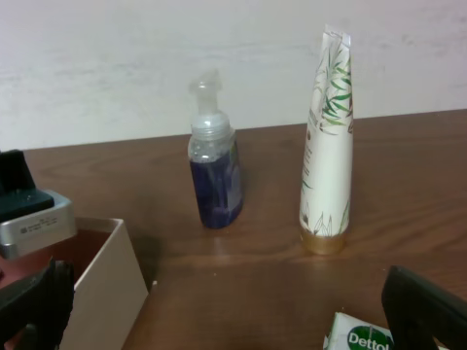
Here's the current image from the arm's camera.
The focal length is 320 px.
Q1. Supposing the image were spun a quarter turn four times, would the small green-and-white Dettol packet at x=356, y=334 lie to the left or right of the bottle at x=213, y=151?
1: right
2: left
A1. 1

Q2. Is 'go left' good advice for getting the gripper to the small green-and-white Dettol packet at x=356, y=334, judging by the camera view?
1: no
2: yes
A2. 1

